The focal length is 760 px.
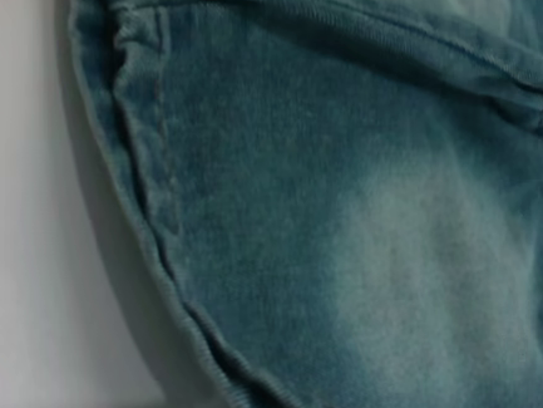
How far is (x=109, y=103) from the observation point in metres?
0.169

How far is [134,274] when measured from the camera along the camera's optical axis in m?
0.173

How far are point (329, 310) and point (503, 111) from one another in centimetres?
12.8

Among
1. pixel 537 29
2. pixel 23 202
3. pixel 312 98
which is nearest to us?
pixel 23 202

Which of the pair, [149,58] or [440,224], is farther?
[440,224]

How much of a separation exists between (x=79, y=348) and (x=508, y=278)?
0.688 feet

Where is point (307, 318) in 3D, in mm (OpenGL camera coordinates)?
(10, -32, -214)

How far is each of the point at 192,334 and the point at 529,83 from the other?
0.166 m

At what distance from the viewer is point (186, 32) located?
187 millimetres

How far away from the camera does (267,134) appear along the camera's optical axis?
211 millimetres

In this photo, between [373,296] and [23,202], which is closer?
[23,202]

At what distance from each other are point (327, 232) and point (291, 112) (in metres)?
0.037

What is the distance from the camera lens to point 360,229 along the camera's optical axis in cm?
24.1

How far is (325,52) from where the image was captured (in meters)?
0.234

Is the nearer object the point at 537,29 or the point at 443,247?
the point at 443,247

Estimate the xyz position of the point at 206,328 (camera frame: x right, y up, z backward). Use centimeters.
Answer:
(-1.5, -2.9, -18.0)

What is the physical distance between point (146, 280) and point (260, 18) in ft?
0.256

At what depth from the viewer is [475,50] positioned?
241 millimetres

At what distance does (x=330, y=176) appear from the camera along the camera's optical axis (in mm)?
232

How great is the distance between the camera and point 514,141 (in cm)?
32.0

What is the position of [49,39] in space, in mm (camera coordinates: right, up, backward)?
(-48, 36, -165)

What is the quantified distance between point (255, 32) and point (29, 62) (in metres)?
0.069

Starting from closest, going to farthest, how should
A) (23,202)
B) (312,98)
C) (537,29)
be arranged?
1. (23,202)
2. (312,98)
3. (537,29)
